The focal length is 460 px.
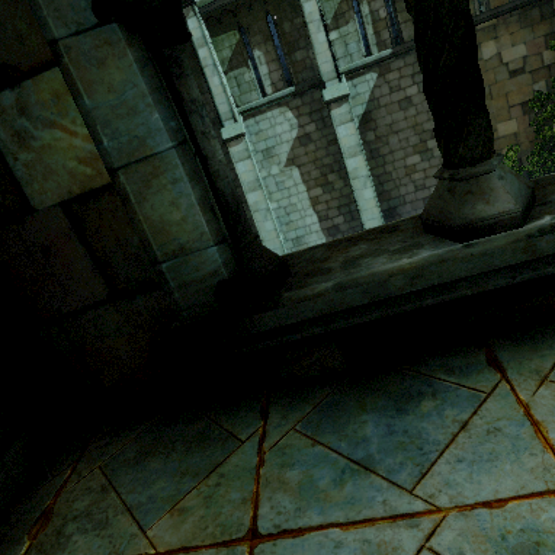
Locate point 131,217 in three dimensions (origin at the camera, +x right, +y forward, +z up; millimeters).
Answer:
(-554, 1712, 228)

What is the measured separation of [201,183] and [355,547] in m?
1.22

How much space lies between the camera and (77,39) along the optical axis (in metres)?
1.47

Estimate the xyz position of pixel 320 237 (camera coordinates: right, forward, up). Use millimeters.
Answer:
(1557, 17772, 1531)

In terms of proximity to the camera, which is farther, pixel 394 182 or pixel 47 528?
pixel 394 182

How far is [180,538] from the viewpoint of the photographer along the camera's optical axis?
1.45 m

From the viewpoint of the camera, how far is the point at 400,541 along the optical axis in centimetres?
123

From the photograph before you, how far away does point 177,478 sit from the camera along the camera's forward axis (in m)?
1.69

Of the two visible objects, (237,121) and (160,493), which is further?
(237,121)

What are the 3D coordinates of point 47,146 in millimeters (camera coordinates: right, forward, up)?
(-837, 1622, 477)

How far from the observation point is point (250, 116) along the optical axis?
16488 millimetres

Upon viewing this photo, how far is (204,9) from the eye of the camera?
49.4 ft

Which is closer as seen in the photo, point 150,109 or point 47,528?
point 150,109

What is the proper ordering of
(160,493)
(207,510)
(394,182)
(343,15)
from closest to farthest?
(207,510) → (160,493) → (343,15) → (394,182)

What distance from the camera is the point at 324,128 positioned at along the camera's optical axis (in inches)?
647

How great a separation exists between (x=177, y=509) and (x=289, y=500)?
0.40 m

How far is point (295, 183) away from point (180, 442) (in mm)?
15873

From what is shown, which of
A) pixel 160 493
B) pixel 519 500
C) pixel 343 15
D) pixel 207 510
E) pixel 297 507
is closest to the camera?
pixel 519 500

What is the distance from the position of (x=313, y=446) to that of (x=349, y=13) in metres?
16.4

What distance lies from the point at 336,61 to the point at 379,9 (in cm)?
204

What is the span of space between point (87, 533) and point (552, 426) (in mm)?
1534

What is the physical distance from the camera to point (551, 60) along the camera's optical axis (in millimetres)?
15325

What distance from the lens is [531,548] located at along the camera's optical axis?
3.70 ft
